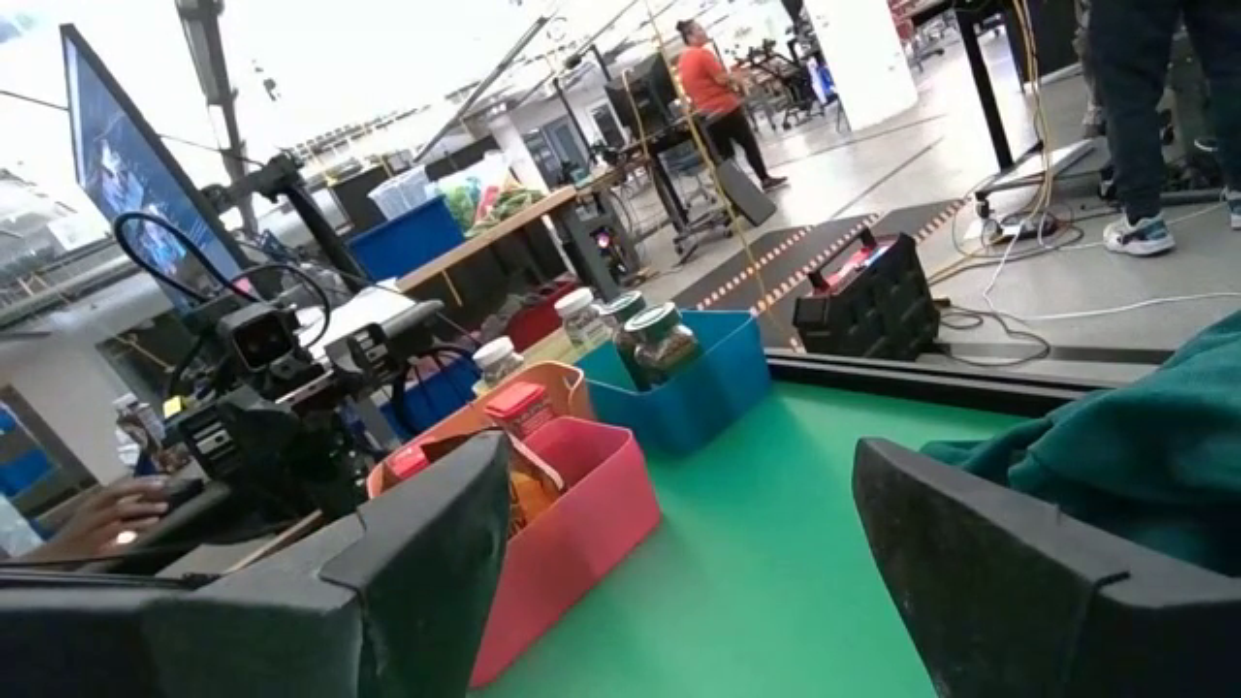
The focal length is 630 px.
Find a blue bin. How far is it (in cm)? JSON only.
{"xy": [408, 241], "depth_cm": 247.3}
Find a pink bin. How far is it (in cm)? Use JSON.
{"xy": [578, 539], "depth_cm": 39.7}
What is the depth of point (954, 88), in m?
5.069
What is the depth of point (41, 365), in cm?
383.0
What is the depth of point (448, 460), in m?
0.093
